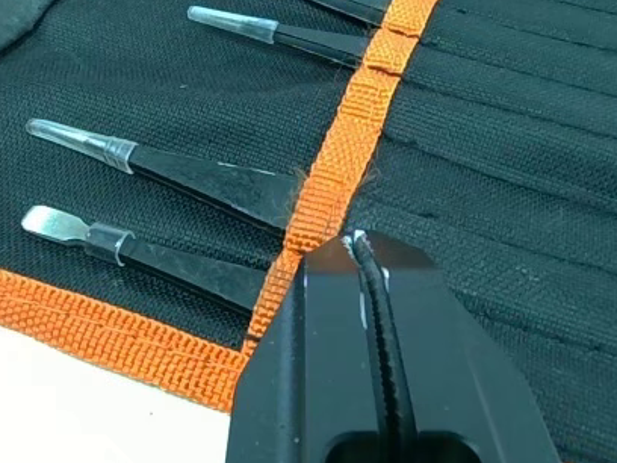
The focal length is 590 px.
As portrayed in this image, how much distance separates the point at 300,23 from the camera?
0.459ft

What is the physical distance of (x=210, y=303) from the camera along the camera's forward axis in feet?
0.336

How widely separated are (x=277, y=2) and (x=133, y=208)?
2.52 inches

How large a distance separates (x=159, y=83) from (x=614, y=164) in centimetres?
9.4

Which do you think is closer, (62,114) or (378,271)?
(378,271)

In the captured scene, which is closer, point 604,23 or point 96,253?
point 96,253

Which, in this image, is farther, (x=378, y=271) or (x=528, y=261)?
(x=528, y=261)

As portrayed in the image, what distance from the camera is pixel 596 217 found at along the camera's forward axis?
109 mm

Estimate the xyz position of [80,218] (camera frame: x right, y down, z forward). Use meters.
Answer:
(-0.043, -0.002, 0.109)

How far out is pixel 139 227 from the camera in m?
0.109

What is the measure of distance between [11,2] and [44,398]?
0.319 ft

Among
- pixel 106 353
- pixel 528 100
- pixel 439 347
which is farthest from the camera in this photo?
pixel 528 100

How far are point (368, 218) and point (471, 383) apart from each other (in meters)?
0.052

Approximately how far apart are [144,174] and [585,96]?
0.093 m

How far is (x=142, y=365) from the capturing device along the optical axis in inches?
3.86

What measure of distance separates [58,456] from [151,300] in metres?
0.029

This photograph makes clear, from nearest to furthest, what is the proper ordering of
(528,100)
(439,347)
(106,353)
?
(439,347), (106,353), (528,100)

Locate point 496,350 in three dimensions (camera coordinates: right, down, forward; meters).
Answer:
(0.022, 0.014, 0.069)

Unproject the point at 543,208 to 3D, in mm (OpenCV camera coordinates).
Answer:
(45, -5, 114)

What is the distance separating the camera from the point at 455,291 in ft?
0.342

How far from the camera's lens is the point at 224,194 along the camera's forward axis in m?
0.111

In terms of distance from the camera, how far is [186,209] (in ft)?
0.364

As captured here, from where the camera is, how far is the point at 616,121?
0.121 metres
